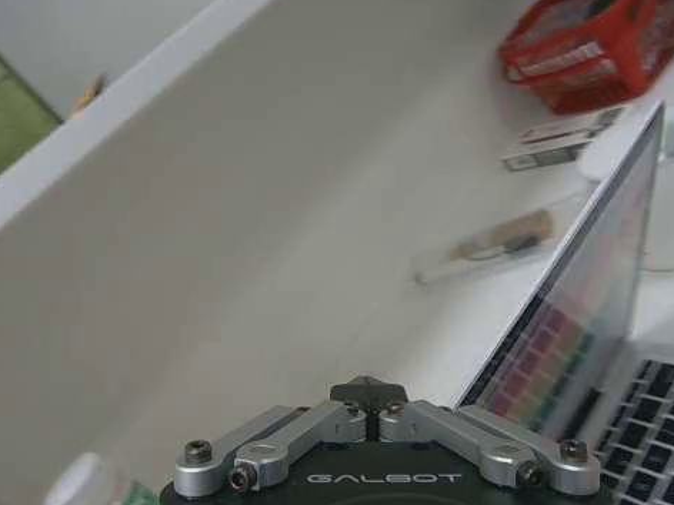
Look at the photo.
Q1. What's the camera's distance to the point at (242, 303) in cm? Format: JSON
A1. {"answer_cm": 53.2}

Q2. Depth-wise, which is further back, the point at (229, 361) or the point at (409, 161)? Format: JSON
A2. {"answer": "point at (409, 161)"}

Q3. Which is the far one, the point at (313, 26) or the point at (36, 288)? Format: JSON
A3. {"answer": "point at (313, 26)"}

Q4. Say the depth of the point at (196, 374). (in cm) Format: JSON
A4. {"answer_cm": 50.9}

